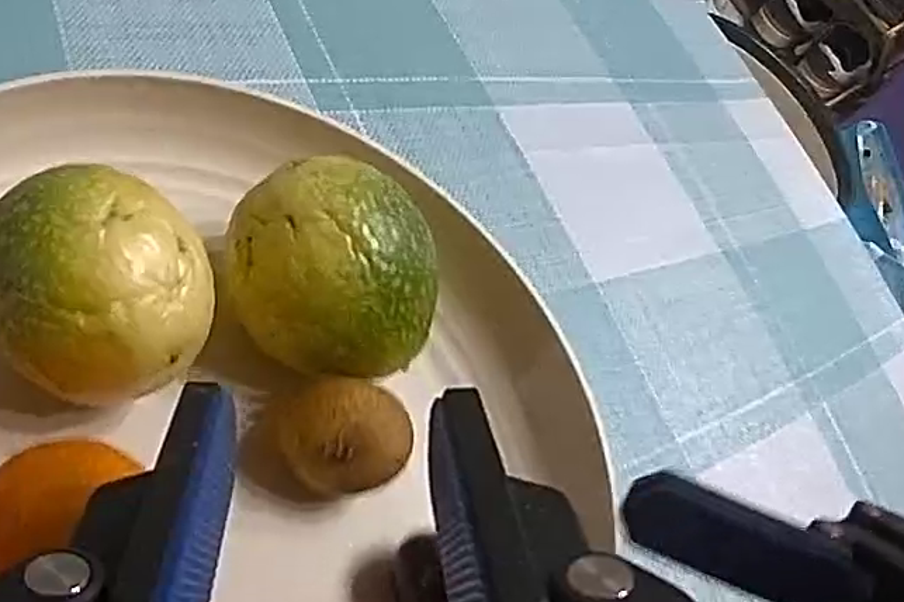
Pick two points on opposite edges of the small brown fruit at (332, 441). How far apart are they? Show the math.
Actual size ≈ 2.6 cm
Edge pixels: (321, 378), (343, 497)
Size in pixels = √((343 - 321)² + (497 - 378)²) = 121 px
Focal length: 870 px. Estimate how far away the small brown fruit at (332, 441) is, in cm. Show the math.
Distance = focal length · actual size / size in pixels = 870 · 2.6 / 121 = 18.7 cm
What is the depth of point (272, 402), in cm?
19.9
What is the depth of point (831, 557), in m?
0.151
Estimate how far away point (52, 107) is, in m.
0.201
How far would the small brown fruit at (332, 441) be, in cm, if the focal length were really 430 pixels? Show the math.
Distance = focal length · actual size / size in pixels = 430 · 2.6 / 121 = 9.2 cm
